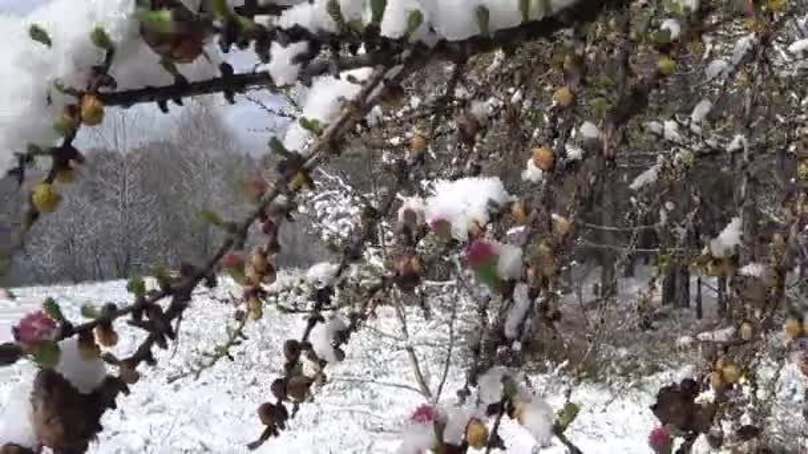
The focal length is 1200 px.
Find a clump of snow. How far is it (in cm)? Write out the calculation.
Location: (465, 202)
Endpoints: (427, 214), (505, 190)
Size in pixels = √((505 − 427)² + (214 − 190)²) = 82 px
Physical size ≈ 4.2 cm
Depth = focal length × physical size ÷ size in pixels = 1200 × 4.2 ÷ 82 = 61.5 cm
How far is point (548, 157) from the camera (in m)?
0.629
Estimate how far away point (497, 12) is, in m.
0.536
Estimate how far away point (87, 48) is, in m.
0.491
